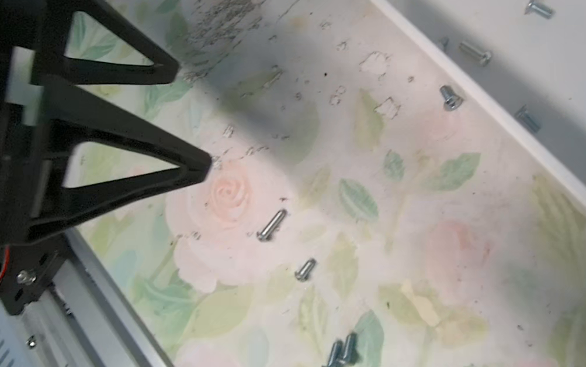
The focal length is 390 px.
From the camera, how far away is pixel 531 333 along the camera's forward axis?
0.202 metres

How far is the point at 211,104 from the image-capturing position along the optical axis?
13.73 inches

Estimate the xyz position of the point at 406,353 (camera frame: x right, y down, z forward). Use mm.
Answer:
(70, 95, 233)

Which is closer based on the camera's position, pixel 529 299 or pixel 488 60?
pixel 529 299

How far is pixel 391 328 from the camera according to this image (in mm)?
241

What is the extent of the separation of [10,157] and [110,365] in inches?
8.94

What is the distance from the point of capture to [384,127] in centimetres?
26.8

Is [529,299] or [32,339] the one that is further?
[32,339]

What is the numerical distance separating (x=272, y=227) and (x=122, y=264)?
5.67 inches

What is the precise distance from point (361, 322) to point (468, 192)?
0.102 metres

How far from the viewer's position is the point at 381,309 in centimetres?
24.6

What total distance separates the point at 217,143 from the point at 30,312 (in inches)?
8.64

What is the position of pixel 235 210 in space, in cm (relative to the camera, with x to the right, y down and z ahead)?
(-4.0, 1.9, 31.5)

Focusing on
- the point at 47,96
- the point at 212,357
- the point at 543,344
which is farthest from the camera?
the point at 212,357

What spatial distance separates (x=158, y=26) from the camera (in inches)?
15.87

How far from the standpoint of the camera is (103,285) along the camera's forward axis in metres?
0.366

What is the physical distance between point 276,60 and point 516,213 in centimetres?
21.3

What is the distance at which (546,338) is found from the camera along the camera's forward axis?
0.198 metres

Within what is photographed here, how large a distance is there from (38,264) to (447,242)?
0.353m

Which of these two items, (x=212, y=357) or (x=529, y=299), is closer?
(x=529, y=299)

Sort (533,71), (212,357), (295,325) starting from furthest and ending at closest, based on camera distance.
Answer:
(212,357) > (295,325) > (533,71)

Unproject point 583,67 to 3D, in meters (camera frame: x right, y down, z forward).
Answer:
(0.177, -0.066, 0.211)

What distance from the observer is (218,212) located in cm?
32.2
